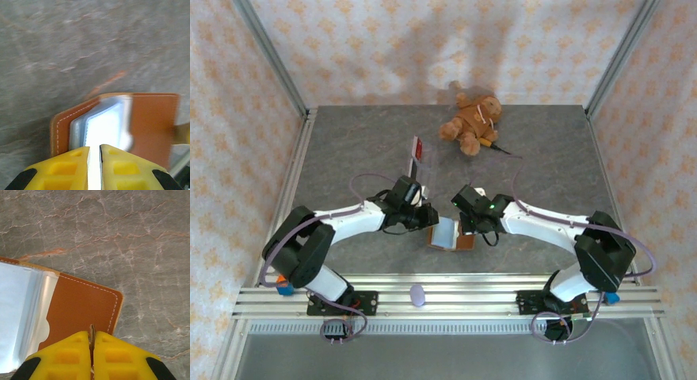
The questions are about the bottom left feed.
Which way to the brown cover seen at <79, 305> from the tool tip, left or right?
left

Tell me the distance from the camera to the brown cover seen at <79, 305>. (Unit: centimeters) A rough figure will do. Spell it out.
fourteen centimetres

